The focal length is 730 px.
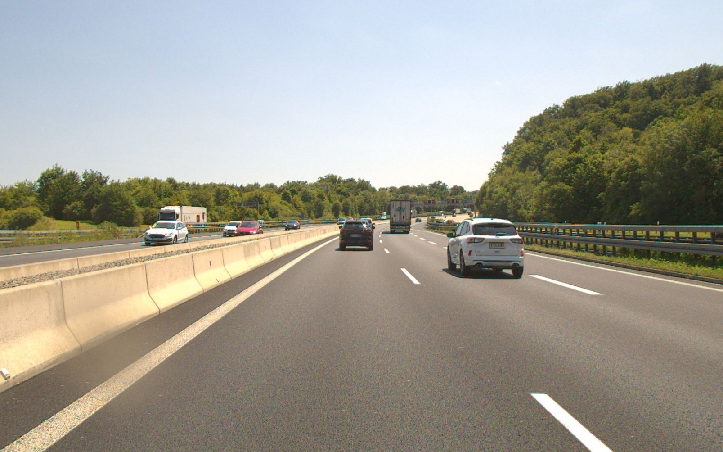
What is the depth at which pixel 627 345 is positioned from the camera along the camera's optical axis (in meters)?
9.16

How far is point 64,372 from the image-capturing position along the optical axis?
24.0ft

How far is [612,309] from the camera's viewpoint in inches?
517

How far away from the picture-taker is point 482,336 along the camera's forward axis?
989cm

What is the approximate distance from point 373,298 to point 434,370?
6.89m

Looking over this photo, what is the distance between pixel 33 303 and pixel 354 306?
262 inches

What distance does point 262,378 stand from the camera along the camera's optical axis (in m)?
7.12

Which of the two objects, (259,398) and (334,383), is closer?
(259,398)

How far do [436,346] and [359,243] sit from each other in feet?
93.0

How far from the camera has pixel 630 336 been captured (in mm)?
9937

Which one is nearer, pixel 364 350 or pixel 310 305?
pixel 364 350

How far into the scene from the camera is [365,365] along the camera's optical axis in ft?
25.9

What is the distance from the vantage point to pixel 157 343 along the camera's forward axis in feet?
30.2

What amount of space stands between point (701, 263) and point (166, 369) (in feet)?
66.4

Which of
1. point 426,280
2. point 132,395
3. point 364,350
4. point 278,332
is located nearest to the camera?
point 132,395

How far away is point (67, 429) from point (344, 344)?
433cm

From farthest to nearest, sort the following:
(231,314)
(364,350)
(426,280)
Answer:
(426,280) → (231,314) → (364,350)

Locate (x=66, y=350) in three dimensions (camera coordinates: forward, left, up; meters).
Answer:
(7.86, 3.18, -1.28)

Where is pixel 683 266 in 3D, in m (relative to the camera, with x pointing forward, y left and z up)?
(23.67, -10.49, -1.25)

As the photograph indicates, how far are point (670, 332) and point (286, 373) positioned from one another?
241 inches

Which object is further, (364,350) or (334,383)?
(364,350)

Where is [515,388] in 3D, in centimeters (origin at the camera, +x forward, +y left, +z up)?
(685, -145, -146)

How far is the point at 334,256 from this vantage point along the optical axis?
31847 mm
